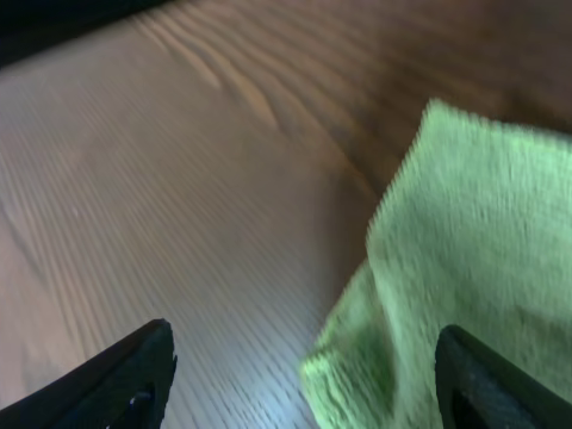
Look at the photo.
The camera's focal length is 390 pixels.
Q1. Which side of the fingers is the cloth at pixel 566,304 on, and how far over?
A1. Close to 7.4cm to the right.

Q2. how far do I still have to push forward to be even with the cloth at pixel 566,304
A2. Roughly 1.6cm.

